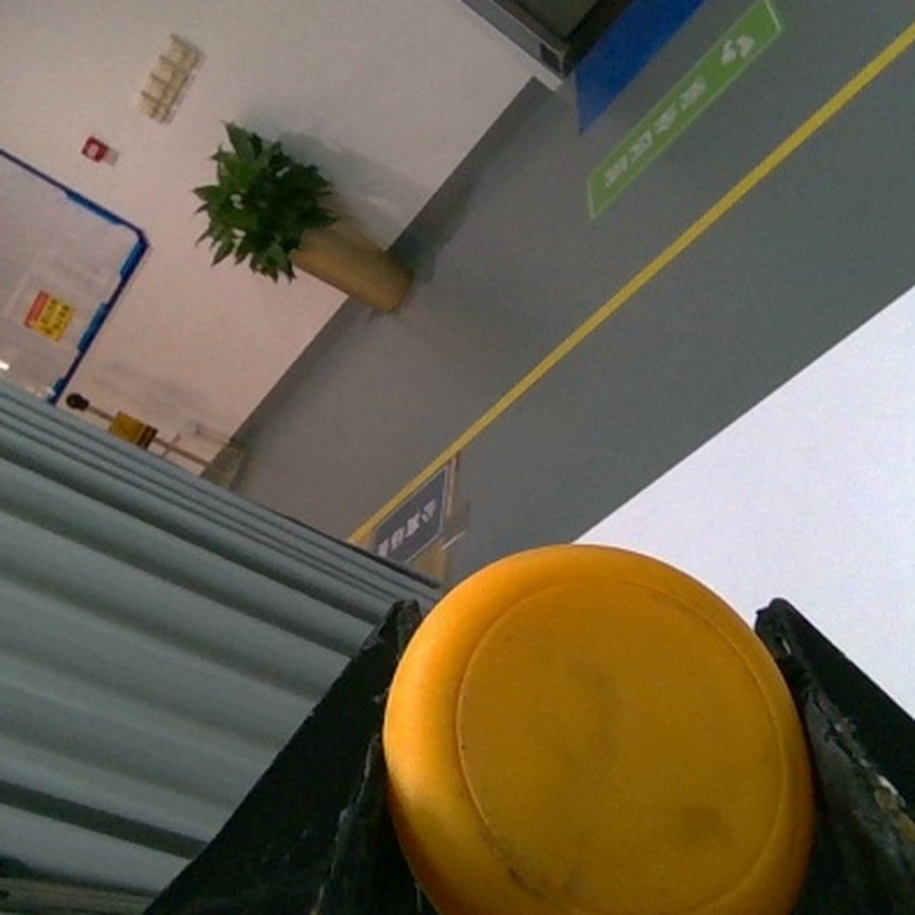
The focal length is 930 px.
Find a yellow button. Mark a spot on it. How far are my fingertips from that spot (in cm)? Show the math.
Where the fingertips would meet: pixel (563, 632), depth ≈ 10.0 cm
Yellow button: pixel (598, 756), depth ≈ 7.7 cm
Ahead = object depth - fingertip depth = 7.7 - 10.0 = -2.3 cm
Right of the fingertips ≈ 0.1 cm
Down from the fingertips ≈ 0.5 cm
Total distance = √(ahead² + right² + down²) = √((-2.3)² + 0.1² + 0.5²) = 2.4 cm
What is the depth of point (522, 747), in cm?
7.6
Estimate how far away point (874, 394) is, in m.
0.51
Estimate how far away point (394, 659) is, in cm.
8.6
